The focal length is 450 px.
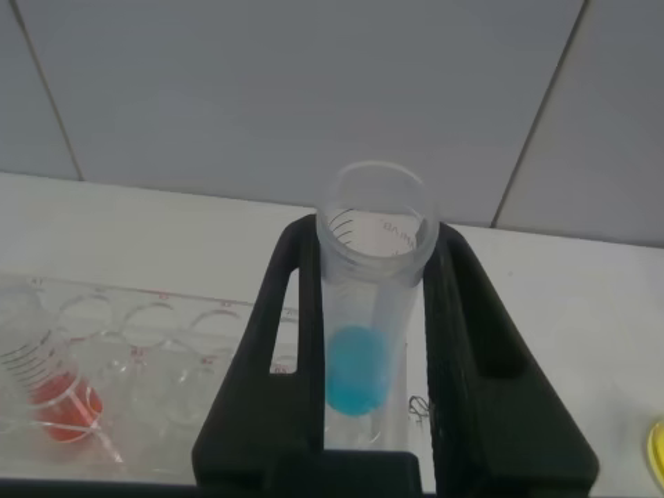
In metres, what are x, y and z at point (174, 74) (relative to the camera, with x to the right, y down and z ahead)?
(-0.123, -0.137, 0.352)

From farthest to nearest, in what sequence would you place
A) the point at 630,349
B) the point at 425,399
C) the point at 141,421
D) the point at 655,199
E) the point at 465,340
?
1. the point at 655,199
2. the point at 630,349
3. the point at 425,399
4. the point at 141,421
5. the point at 465,340

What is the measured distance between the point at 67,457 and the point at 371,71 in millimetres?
320

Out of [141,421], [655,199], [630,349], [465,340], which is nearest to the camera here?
[465,340]

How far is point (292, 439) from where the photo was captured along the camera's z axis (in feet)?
0.227

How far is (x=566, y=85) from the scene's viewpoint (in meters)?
0.330

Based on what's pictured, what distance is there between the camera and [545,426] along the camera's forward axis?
0.228ft

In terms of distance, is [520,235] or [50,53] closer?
[50,53]

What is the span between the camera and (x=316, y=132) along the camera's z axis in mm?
376

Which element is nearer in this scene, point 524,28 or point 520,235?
point 524,28

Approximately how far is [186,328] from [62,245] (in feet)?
0.651

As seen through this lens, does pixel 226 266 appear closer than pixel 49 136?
Yes

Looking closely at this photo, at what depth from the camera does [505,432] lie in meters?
0.069

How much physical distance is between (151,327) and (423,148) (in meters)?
0.254

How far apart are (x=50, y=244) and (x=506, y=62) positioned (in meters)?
0.386

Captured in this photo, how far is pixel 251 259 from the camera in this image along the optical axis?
1.232 ft

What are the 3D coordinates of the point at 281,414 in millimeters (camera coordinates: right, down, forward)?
(-8, 27, 73)

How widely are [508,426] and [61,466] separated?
27.0cm

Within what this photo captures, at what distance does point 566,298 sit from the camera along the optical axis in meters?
0.367

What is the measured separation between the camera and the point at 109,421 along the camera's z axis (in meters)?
0.241

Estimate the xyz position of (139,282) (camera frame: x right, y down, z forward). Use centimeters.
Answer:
(-15.0, 2.6, 34.8)

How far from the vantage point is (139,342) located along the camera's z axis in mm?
233
